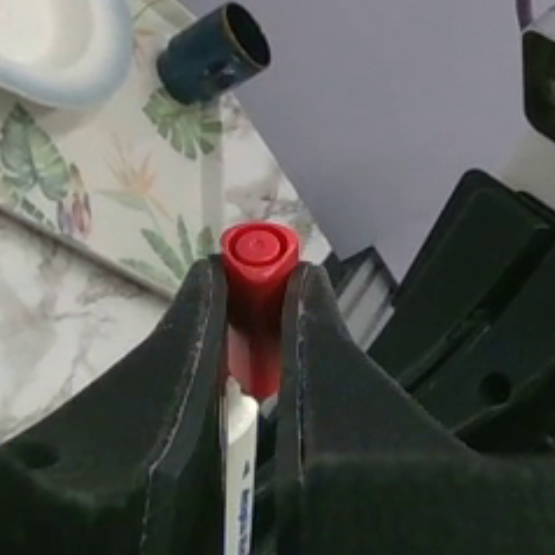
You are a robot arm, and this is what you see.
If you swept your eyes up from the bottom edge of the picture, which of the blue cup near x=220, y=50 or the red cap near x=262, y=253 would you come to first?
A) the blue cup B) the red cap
B
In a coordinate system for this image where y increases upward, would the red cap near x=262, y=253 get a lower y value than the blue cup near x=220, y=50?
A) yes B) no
A
